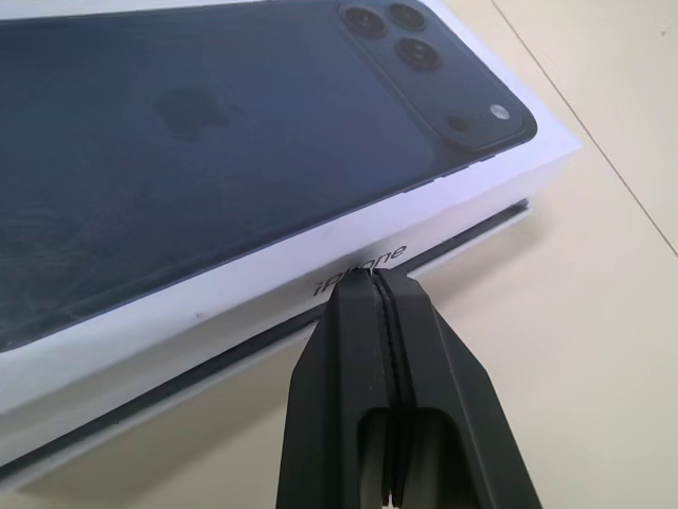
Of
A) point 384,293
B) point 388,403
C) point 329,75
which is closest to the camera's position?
point 388,403

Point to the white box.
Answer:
(238, 306)

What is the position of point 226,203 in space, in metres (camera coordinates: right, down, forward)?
(-0.022, -0.010, 0.084)

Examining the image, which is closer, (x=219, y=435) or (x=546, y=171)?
(x=219, y=435)

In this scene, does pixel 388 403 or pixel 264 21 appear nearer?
pixel 388 403

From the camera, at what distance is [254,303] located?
87mm

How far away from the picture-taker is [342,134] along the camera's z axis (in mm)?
103

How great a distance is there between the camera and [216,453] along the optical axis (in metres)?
0.096

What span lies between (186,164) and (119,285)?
30 millimetres

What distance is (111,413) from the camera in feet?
0.293

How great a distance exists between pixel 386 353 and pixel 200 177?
0.052 metres

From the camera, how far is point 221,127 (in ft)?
0.312

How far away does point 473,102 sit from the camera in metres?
0.128

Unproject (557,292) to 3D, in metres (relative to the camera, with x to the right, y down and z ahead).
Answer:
(0.087, 0.015, 0.161)

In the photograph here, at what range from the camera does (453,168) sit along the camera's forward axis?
11.0 centimetres

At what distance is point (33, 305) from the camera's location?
0.219ft

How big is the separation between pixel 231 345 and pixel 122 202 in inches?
1.53
